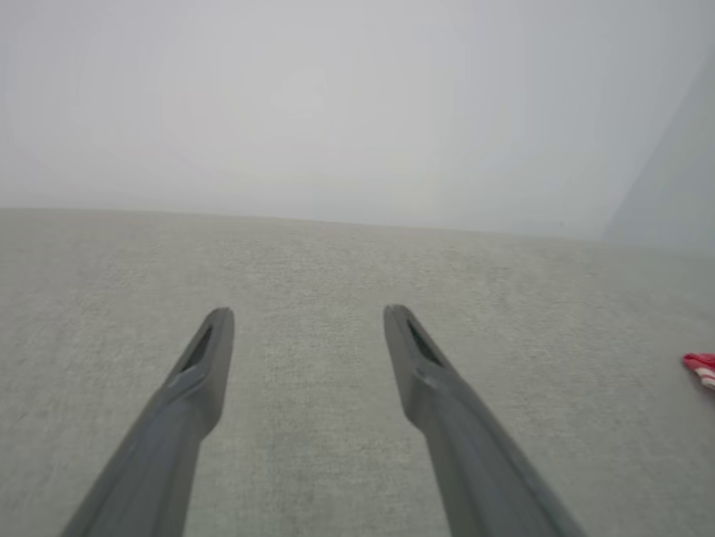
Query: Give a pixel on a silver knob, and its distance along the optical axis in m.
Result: This image doesn't seem to have a silver knob in it.
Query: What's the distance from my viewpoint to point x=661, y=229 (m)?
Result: Around 0.810 m.
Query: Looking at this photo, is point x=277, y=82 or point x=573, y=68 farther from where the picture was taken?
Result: Point x=573, y=68.
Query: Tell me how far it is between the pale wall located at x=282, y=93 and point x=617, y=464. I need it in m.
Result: Around 0.485 m.
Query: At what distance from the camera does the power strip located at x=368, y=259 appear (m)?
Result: I don't see the power strip anywhere in the frame.
